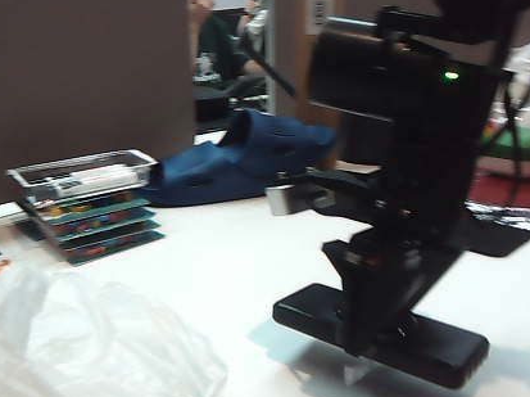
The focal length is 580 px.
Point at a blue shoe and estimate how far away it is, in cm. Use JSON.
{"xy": [262, 147], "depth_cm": 84.2}
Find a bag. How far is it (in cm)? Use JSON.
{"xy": [73, 384], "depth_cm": 38.0}
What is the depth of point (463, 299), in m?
0.538
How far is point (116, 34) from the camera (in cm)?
87.5
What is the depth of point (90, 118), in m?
0.883
